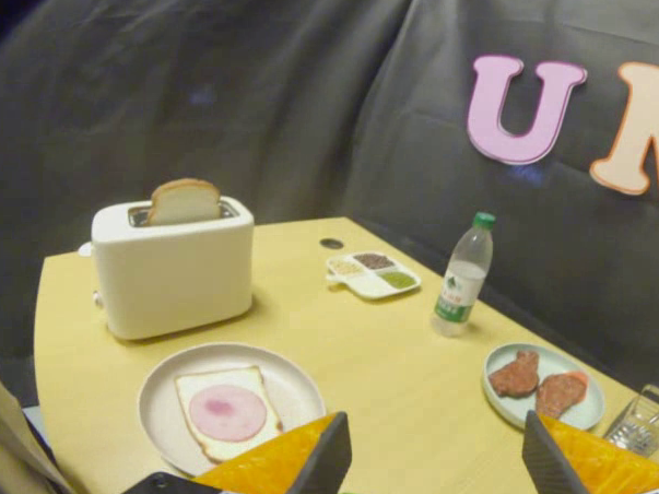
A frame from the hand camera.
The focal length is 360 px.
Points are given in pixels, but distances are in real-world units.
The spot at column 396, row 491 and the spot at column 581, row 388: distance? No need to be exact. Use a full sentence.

The estimated distance from the spot at column 581, row 388 to the spot at column 396, row 491 is 34 cm.

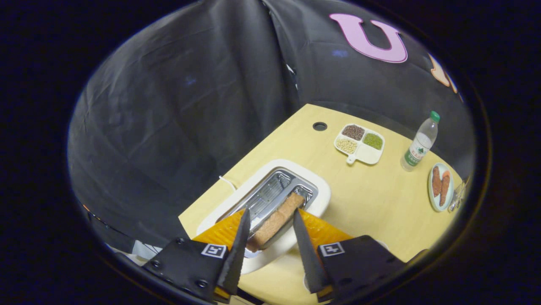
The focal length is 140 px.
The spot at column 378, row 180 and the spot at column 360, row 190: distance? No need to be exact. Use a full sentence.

The estimated distance from the spot at column 360, row 190 to the spot at column 378, row 180 is 7 cm.

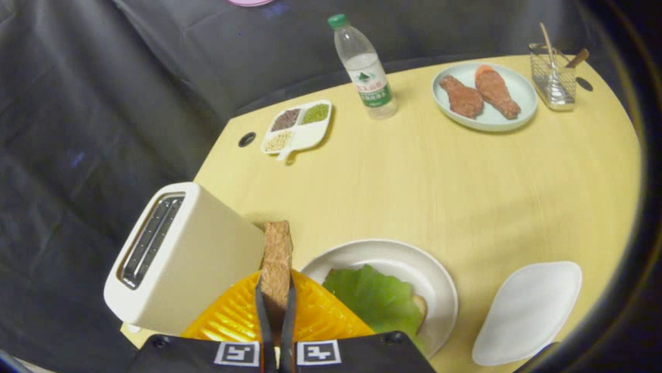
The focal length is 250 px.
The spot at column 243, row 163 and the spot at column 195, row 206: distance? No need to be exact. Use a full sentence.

The estimated distance from the spot at column 195, row 206 to the spot at column 243, row 163 is 32 cm.

